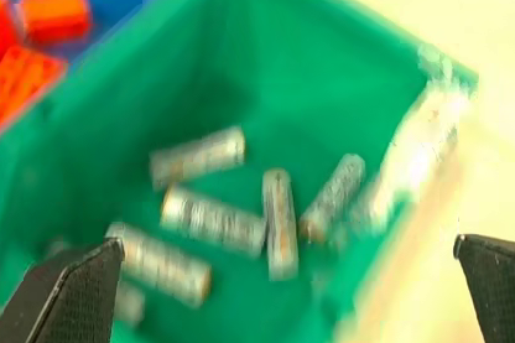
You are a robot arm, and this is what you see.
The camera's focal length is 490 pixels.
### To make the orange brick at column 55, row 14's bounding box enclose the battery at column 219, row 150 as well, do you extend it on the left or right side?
right

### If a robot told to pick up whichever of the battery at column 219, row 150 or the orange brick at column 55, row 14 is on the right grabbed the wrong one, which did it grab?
the orange brick

